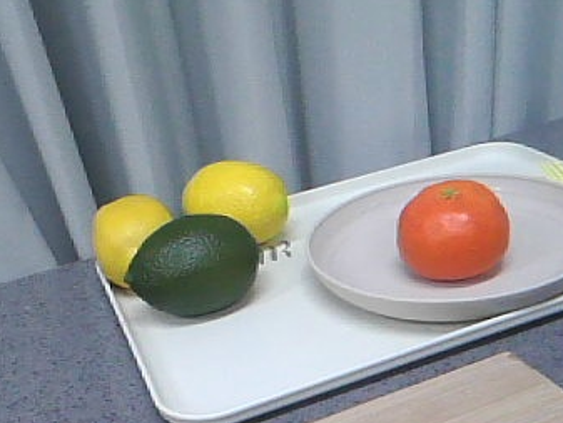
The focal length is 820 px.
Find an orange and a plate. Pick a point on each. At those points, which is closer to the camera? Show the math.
Orange: at (456, 221), depth ≈ 50.0 cm
Plate: at (560, 229), depth ≈ 57.5 cm
Comparison: 50.0 < 57.5
Closer to the camera: orange
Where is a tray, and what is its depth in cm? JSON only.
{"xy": [296, 343], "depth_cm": 49.6}
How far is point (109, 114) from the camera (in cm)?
62.4
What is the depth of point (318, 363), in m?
0.475
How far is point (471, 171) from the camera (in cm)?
69.3
